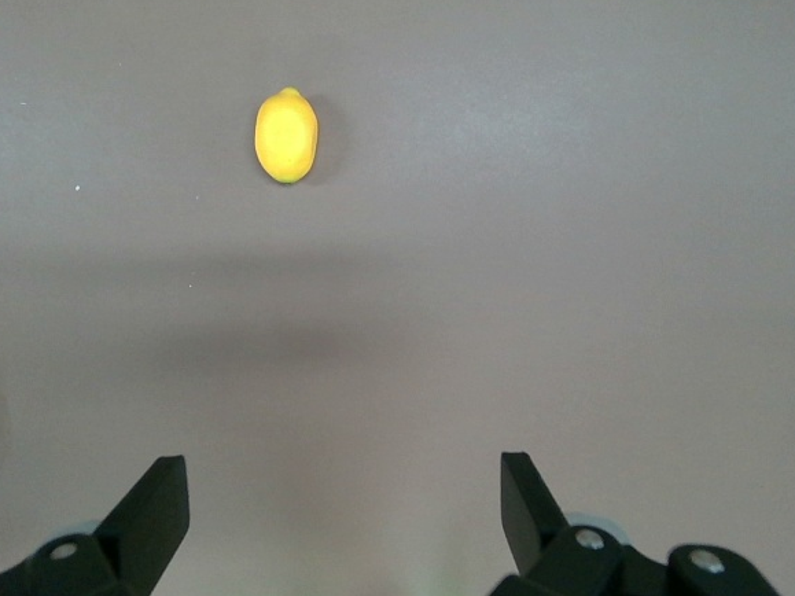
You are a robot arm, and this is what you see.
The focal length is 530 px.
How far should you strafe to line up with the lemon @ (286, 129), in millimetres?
73 mm to the left
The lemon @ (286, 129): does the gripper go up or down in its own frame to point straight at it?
Up
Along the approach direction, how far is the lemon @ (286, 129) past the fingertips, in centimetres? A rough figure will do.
Around 35 cm
